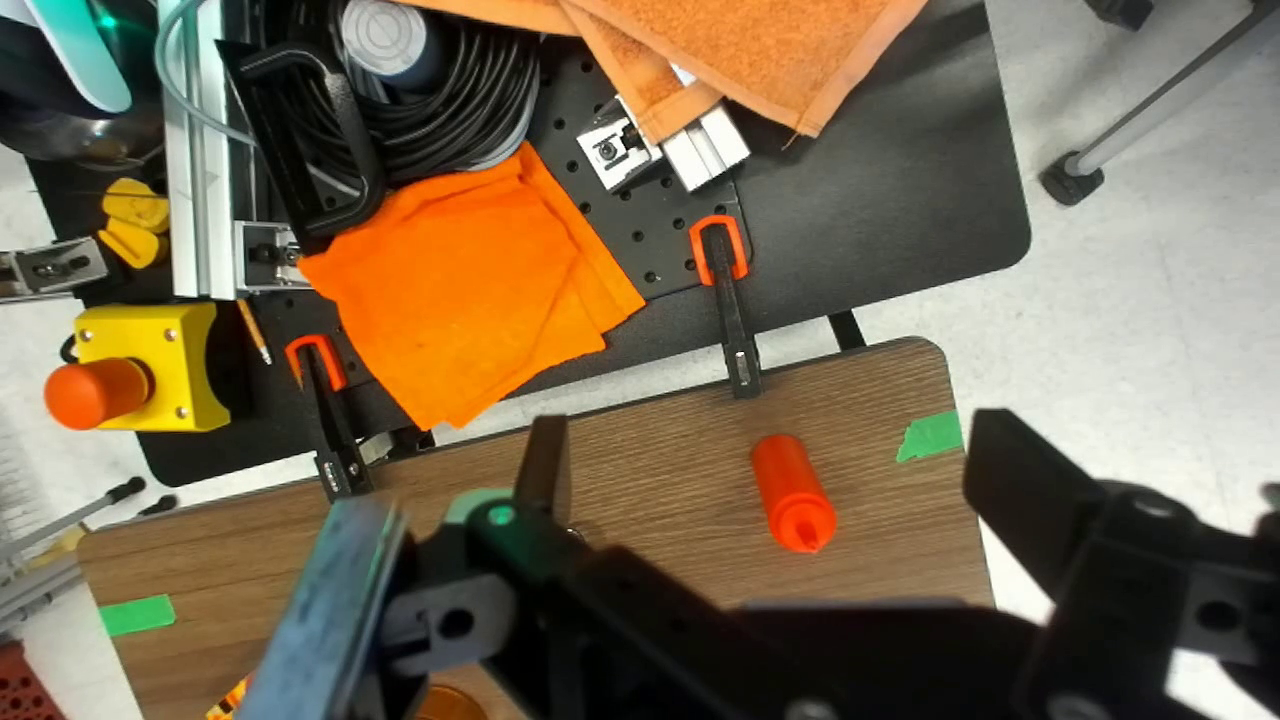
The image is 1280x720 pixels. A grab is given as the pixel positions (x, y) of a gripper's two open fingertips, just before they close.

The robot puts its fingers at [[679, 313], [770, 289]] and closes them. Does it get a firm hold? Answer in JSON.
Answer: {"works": true}

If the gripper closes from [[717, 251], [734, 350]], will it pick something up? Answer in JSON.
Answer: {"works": false, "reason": "too_narrow"}

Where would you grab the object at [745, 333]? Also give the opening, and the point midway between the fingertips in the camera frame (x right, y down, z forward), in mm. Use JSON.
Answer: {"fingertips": [[695, 309], [754, 295]], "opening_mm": 36, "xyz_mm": [51, -34, 434]}

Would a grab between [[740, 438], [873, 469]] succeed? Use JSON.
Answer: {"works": false, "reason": "slips"}

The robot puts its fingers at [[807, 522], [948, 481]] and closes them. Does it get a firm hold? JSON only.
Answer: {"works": false, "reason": "finger_hits_object"}

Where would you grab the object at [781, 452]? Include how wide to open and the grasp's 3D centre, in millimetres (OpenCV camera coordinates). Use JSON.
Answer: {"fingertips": [[746, 509], [844, 487]], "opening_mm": 55, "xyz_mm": [88, 78, 411]}

